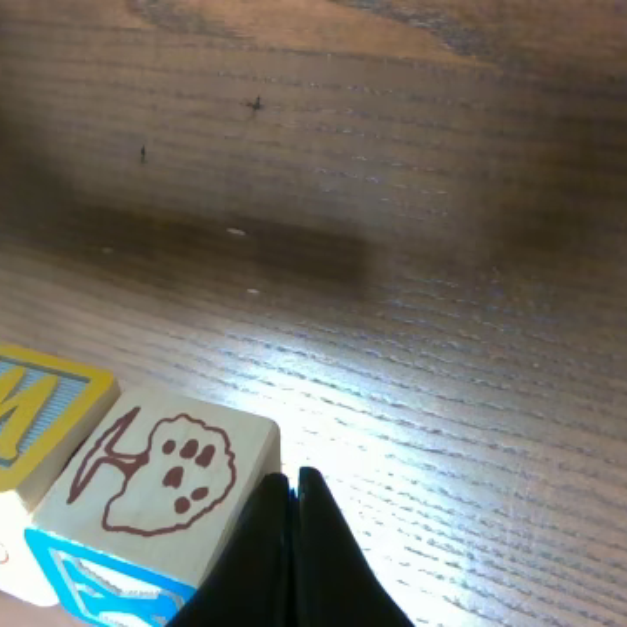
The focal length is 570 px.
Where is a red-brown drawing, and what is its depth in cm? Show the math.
Pixel: (182, 471)
Edges: (117, 529), (196, 419)
Size in the image = √((196 - 117)² + (529 - 419)²) = 135 px
Physical size ≈ 2.2 cm
Distance from the camera = focal length · physical size / size in the image = 570 · 2.2 / 135 = 9.3 cm
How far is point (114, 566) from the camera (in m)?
0.08
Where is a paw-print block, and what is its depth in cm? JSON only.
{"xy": [134, 516], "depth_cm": 8.7}
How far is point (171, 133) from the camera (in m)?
0.16
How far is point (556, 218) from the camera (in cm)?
13.4
